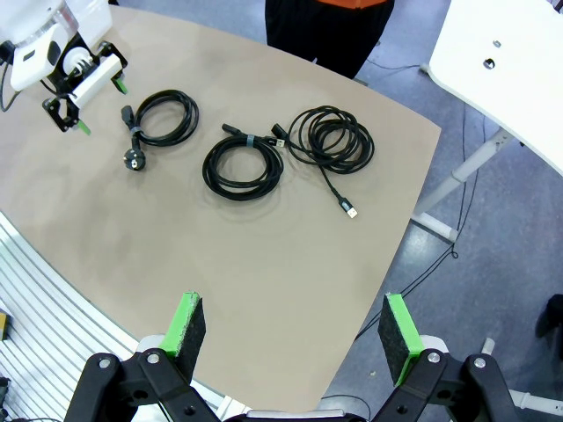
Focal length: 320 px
1. Estimate how far from the lens the thinner coil @ (333, 132) is.
1) 55.0cm
2) 25.8cm
1)
2. Please tell me the depth of the surface at (414, 268) as seen from the camera.
1) 137.7cm
2) 71.7cm
1)
3. Taking depth into account, what's the distance between the surface at (369, 301) and the surface at (553, 272)?
1) 172.7cm
2) 322.9cm
1)
4. How much distance lies between the surface at (414, 268) and the thicker coil @ (244, 142), point to point?
1) 114.5cm
2) 504.7cm
3) 1059.5cm
4) 240.4cm
1)
5. Range to the thicker coil @ (244, 142)?
1) 111.2cm
2) 76.5cm
3) 52.6cm
3)
6. Please tell me the depth of the surface at (369, 301) as seen from the camera.
1) 28.5cm
2) 75.1cm
3) 17.6cm
4) 46.3cm
4)
7. State how much farther from the camera the surface at (554, 178) is than the surface at (314, 353).
1) 110.5cm
2) 60.3cm
1)
8. Estimate how far from the lens the surface at (553, 272) is.
1) 298.5cm
2) 441.7cm
3) 136.2cm
4) 201.7cm
3)
